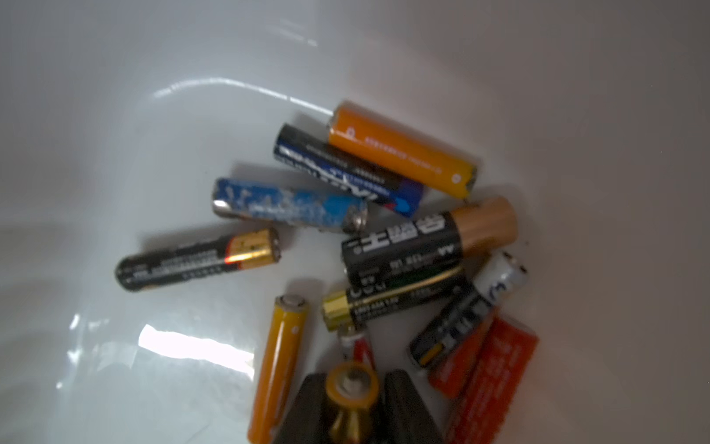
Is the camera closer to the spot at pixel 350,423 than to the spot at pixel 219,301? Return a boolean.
true
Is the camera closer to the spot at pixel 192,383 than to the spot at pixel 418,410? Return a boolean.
false
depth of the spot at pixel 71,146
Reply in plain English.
The spot at pixel 71,146 appears at a camera distance of 8.4cm.
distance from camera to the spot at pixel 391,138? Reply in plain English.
The spot at pixel 391,138 is at a depth of 8.4cm.
